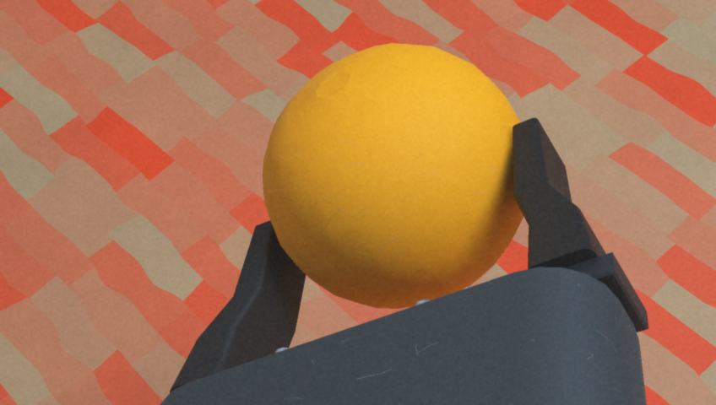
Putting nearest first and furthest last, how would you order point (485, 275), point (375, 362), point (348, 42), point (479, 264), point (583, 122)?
point (375, 362), point (479, 264), point (485, 275), point (583, 122), point (348, 42)

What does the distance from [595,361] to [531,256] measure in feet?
0.119

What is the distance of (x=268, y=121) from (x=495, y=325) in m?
0.380

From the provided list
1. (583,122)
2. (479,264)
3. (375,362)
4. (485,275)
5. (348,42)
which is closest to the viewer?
(375,362)

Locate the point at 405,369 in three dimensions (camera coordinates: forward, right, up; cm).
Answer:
(22.9, 0.9, -3.2)

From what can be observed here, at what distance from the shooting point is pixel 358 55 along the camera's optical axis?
29.7 cm

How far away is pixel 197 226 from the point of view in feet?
1.826

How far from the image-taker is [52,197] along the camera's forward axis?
575mm

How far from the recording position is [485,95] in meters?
0.286

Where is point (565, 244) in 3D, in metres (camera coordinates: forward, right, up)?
(0.243, 0.042, -0.008)

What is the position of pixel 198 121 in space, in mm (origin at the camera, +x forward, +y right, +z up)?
(597, -78, 40)

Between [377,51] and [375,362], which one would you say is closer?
[375,362]

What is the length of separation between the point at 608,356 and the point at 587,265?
0.026 m

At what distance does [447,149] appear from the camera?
27.4cm

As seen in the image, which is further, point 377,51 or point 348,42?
point 348,42

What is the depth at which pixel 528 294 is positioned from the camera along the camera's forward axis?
22.7 centimetres

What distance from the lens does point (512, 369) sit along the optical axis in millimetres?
214

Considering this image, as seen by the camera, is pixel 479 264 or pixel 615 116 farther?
pixel 615 116

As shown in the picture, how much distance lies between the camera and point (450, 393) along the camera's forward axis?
21.8cm

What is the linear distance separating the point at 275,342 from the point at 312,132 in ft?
0.176

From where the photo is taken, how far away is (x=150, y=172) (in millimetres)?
579
